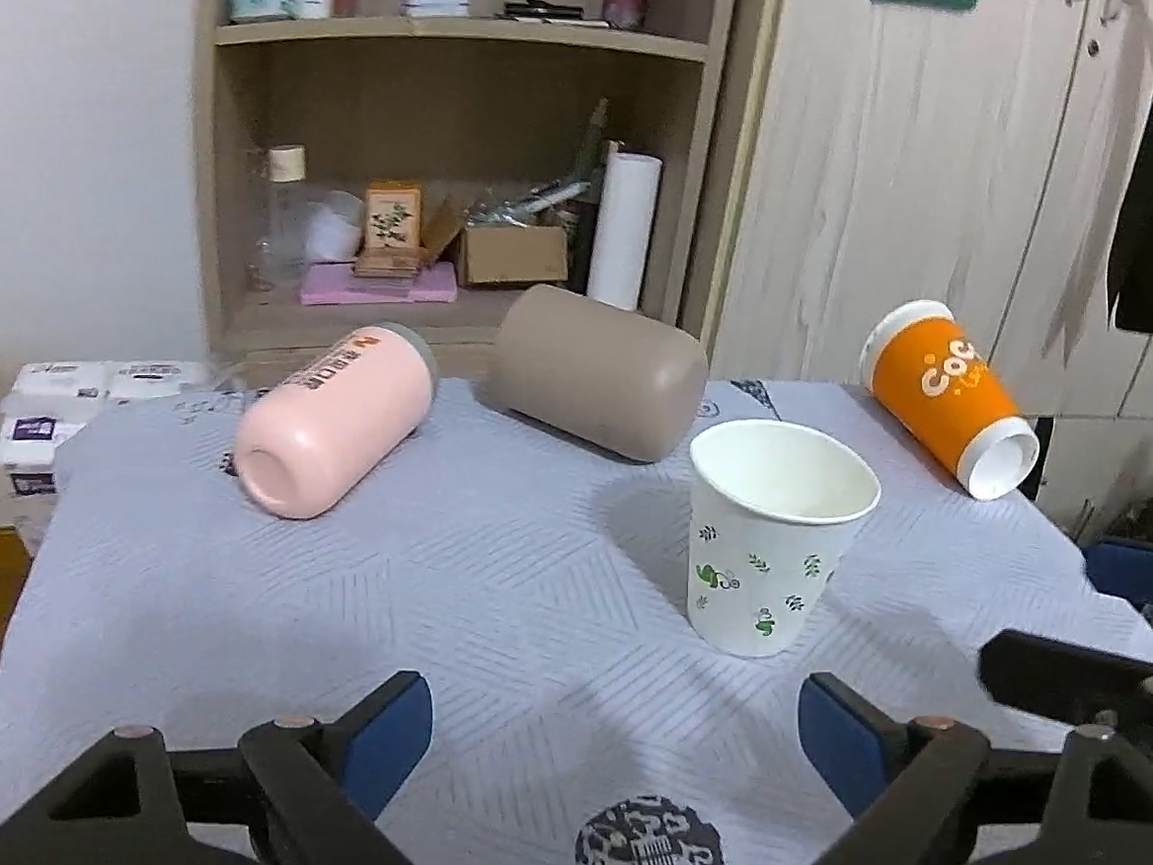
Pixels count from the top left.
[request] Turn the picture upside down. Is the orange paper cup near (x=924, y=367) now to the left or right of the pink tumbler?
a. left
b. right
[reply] a
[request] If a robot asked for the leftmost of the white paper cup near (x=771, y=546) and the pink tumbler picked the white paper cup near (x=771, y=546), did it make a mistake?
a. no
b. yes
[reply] b
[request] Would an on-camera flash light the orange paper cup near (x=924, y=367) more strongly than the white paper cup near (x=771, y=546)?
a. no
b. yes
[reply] a
